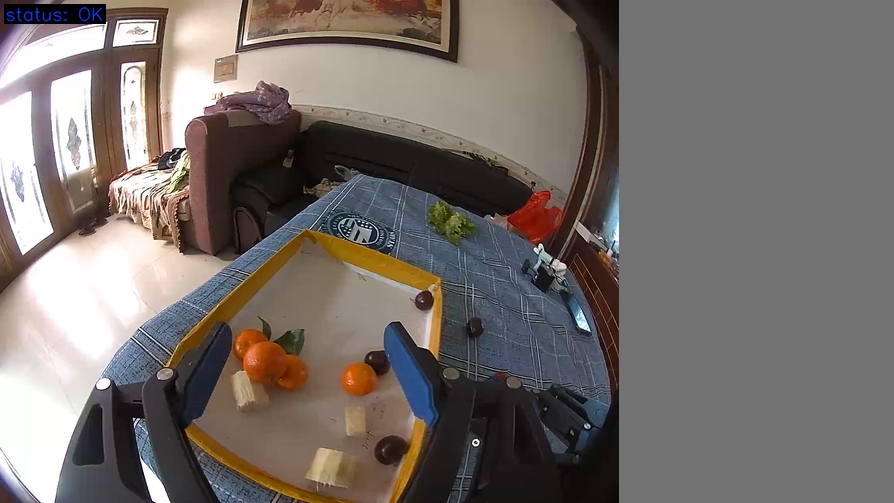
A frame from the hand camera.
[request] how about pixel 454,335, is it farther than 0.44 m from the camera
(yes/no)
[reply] no
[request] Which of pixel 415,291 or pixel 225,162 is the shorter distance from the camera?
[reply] pixel 415,291
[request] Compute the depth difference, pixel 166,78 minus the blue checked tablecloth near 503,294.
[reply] roughly 1.570 m
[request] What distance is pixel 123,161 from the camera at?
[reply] roughly 2.005 m
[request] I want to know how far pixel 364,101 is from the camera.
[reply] roughly 1.448 m
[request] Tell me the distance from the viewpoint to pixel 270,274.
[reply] roughly 0.315 m
